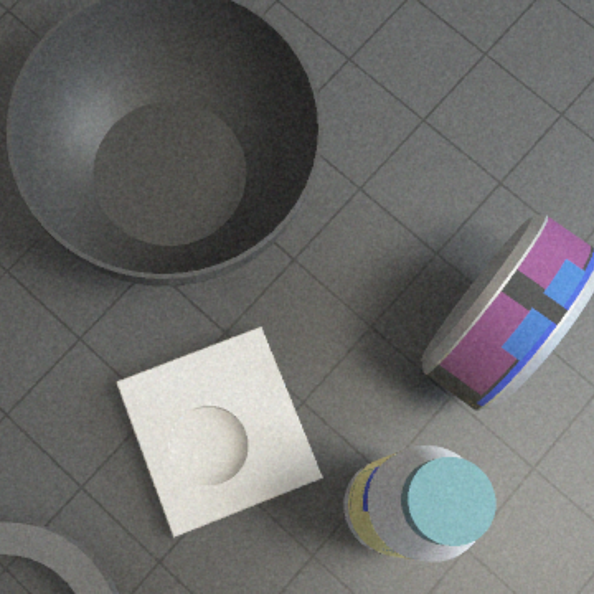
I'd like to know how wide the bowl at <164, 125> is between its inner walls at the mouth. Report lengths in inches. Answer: 5.2
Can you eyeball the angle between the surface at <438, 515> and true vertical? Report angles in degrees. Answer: 90
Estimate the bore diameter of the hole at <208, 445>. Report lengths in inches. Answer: 1.4
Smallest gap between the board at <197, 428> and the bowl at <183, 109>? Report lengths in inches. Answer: 1.3
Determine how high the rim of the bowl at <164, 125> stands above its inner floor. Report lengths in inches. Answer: 2.3
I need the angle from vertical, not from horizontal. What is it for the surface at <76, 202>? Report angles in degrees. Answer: 46
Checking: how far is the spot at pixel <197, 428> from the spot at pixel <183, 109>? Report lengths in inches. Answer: 6.2
